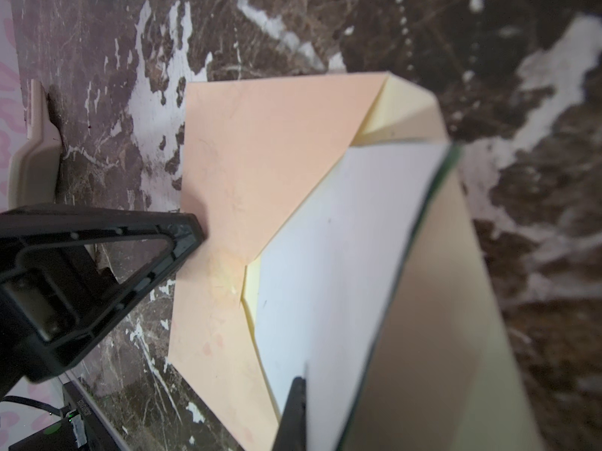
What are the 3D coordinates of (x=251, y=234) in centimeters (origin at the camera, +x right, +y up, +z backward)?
(-2.1, -0.4, -11.0)

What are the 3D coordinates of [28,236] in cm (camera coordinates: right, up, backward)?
(-10.6, -0.4, -10.0)

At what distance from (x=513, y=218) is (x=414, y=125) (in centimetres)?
3.2

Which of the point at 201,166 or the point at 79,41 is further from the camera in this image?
the point at 79,41

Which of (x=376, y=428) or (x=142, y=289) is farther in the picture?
(x=142, y=289)

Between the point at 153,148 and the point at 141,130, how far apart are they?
0.84 inches

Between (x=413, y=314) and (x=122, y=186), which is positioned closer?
(x=413, y=314)

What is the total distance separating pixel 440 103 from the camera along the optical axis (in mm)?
65

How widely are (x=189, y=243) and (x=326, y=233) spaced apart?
0.248 ft

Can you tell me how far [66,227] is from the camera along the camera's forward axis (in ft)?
0.339

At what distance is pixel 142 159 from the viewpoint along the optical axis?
175mm

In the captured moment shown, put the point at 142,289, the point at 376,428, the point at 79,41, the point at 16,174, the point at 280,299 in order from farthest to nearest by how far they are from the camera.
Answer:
the point at 16,174 > the point at 79,41 > the point at 142,289 > the point at 280,299 > the point at 376,428

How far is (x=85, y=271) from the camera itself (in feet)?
0.418

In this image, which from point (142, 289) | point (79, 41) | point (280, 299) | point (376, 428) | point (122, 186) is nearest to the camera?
point (376, 428)

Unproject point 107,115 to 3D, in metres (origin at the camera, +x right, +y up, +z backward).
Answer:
(-0.156, 0.084, -0.207)

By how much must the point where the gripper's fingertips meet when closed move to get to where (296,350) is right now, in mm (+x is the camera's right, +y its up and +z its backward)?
(-2, 5, -4)

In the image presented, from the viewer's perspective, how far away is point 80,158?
26.5 centimetres

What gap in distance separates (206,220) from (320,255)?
0.071m

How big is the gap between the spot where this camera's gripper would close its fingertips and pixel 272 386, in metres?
0.025

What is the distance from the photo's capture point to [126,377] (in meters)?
0.233

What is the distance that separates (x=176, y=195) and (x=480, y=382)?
0.514 feet

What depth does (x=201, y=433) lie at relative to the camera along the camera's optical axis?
0.512ft

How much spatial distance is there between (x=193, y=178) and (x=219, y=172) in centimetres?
2.5

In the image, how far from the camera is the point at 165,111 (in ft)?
0.496

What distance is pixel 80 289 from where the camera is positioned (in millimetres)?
120

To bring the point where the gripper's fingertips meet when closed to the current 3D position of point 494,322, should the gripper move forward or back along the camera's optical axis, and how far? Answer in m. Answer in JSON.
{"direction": "back", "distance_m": 0.033}

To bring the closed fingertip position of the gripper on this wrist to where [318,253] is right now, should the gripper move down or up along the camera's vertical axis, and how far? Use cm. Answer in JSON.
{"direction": "up", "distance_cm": 4.1}
